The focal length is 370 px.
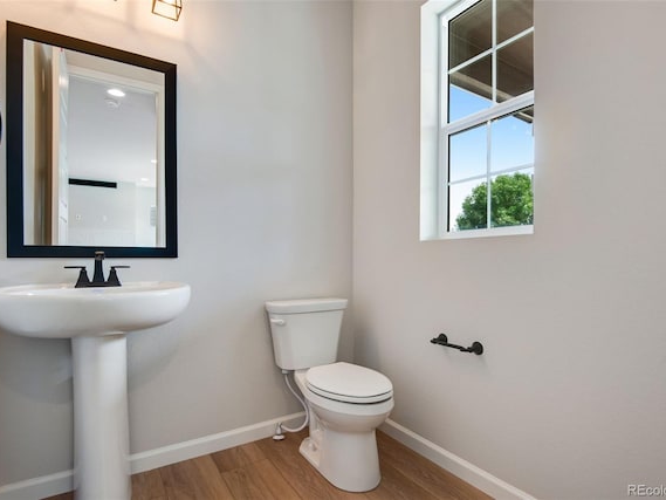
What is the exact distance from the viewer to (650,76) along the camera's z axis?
1.10 metres

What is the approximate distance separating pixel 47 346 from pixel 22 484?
535 mm

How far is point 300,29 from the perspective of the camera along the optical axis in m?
2.13

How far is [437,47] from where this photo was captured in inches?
75.2

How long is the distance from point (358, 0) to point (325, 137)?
87cm

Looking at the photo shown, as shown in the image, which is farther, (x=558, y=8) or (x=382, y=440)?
(x=382, y=440)

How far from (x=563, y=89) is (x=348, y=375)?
1394 mm

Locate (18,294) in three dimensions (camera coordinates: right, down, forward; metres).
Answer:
(-0.96, 0.14, 1.13)

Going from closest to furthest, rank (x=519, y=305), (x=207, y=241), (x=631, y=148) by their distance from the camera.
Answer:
(x=631, y=148)
(x=519, y=305)
(x=207, y=241)

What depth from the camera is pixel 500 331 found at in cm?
151

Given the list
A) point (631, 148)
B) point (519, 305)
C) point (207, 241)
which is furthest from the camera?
point (207, 241)

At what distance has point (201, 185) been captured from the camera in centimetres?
182

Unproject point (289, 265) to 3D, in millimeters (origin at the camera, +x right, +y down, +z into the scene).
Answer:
(-243, 86, 2085)

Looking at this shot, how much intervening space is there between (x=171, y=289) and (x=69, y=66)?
1.10m

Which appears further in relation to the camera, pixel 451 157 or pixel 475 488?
pixel 451 157

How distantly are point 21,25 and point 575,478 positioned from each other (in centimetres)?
261

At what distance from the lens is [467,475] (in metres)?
1.60

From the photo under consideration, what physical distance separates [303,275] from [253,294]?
316 millimetres

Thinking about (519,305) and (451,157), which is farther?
(451,157)

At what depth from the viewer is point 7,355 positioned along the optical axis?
1.42 m

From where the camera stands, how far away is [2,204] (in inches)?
55.7

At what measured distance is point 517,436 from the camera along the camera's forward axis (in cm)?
144

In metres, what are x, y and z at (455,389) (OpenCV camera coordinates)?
(0.55, 0.62, 1.68)
